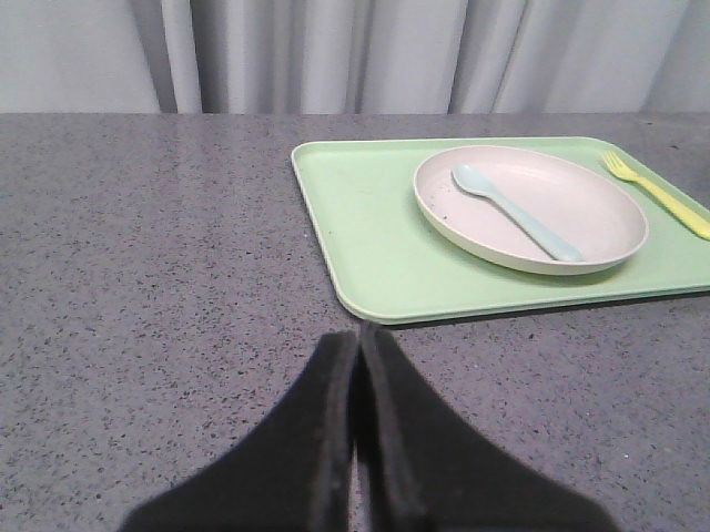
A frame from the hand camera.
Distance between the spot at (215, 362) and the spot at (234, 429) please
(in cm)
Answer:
Just about 4.9 centimetres.
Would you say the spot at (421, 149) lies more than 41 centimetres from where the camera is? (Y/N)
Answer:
Y
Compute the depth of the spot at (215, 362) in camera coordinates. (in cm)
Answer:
32.7 centimetres, roughly.
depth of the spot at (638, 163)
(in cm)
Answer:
Roughly 59.2 centimetres.
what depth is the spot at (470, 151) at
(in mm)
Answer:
Approximately 549 millimetres.
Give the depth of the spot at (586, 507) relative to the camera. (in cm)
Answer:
Its depth is about 6.1 centimetres.
